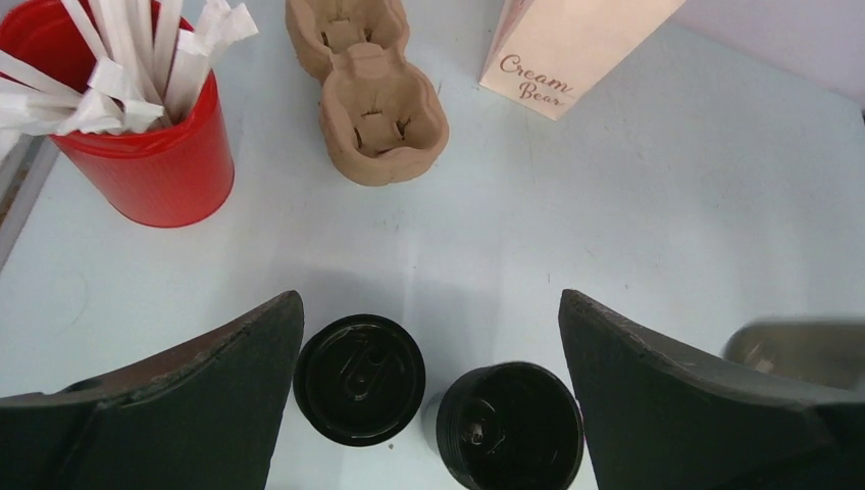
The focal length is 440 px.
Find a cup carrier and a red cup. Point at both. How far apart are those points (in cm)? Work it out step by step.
Cup carrier: pixel (373, 102), depth ≈ 42.4 cm
Red cup: pixel (152, 163), depth ≈ 27.1 cm
Gap across the image ≈ 14.6 cm
Depth gap = 42.4 − 27.1 = 15.3 cm
Distance = √(gap across the image² + depth gap²) = √(14.6² + 15.3²) = 21.1 cm
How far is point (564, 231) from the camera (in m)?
0.507
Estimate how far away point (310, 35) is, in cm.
39.7
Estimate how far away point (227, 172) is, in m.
0.375
